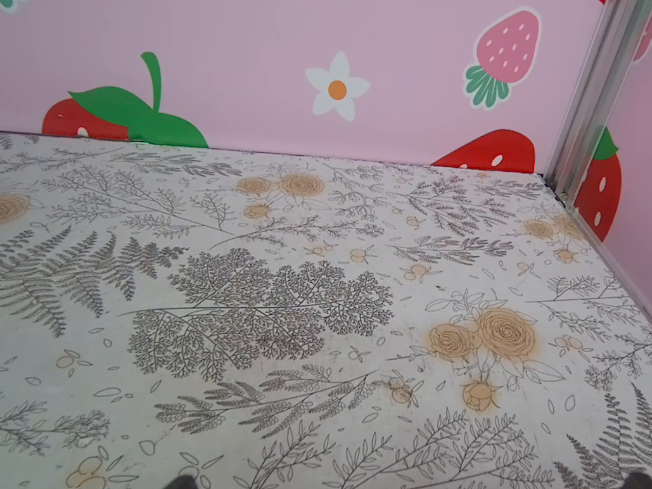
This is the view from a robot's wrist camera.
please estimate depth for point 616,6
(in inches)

14.8 inches.

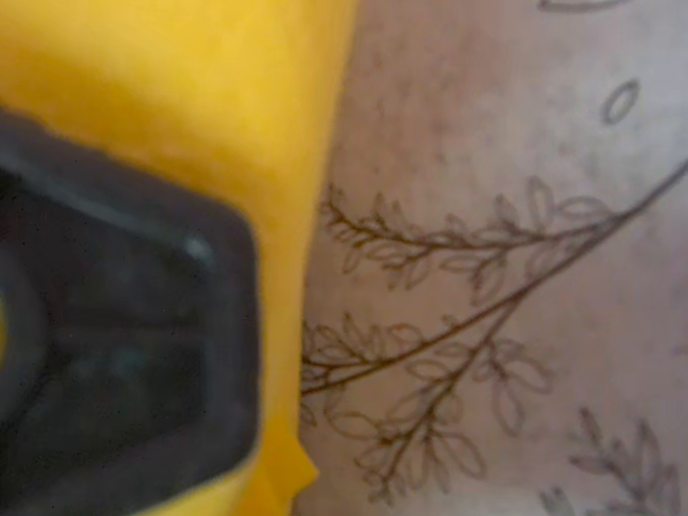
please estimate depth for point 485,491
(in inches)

3.2 inches.

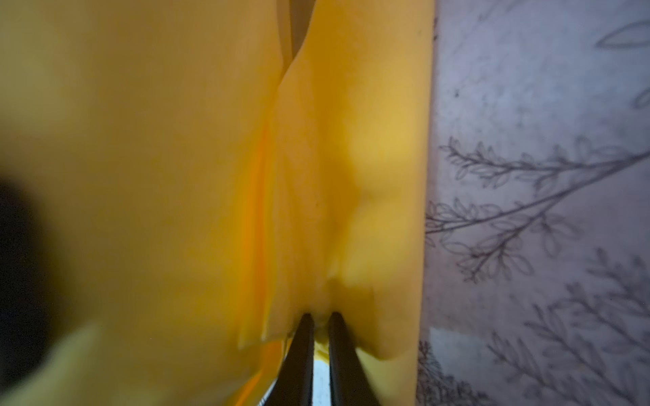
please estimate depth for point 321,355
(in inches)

3.9 inches.

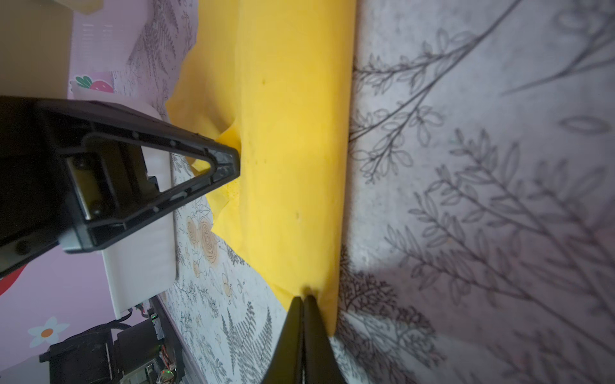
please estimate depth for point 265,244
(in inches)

4.2 inches.

